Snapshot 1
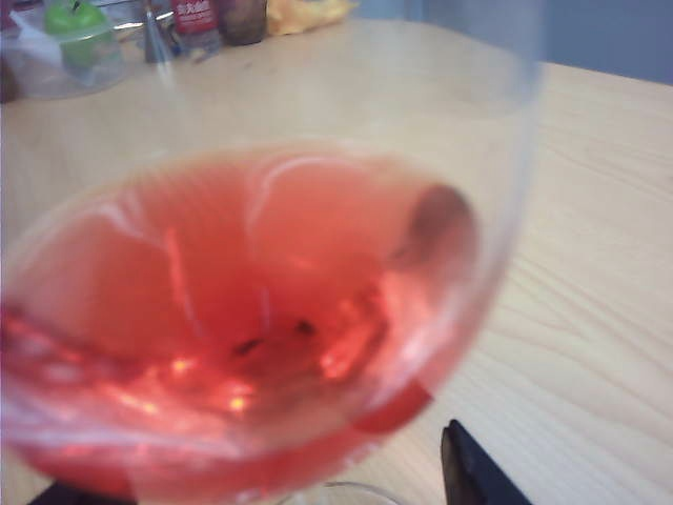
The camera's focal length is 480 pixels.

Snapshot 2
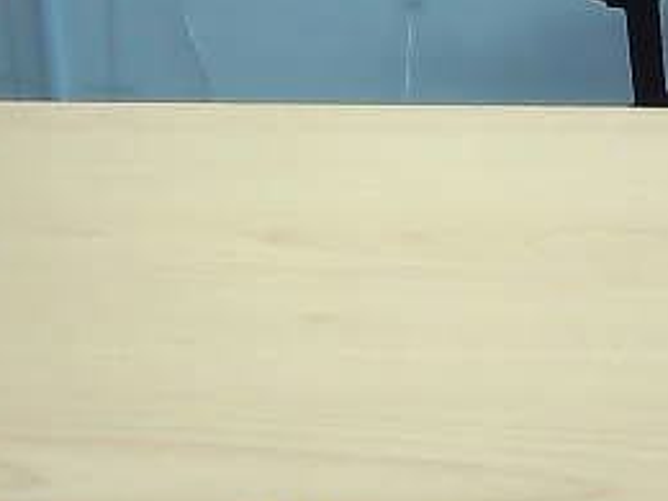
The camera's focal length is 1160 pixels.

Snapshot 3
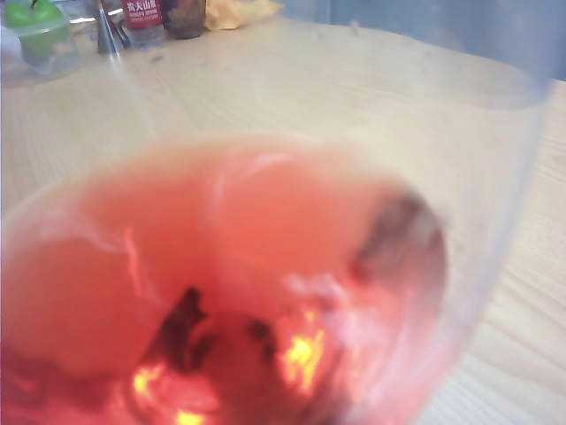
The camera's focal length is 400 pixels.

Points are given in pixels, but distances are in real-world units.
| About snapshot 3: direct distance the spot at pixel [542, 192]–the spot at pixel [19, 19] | 29.6 in. |
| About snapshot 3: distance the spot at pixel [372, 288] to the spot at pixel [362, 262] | 0.9 in. |
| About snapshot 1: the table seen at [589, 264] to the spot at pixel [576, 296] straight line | 1.2 in. |
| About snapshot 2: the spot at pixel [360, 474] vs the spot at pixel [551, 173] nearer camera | The spot at pixel [360, 474]. |
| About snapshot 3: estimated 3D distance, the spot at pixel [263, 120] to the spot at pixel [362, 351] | 12.4 in. |
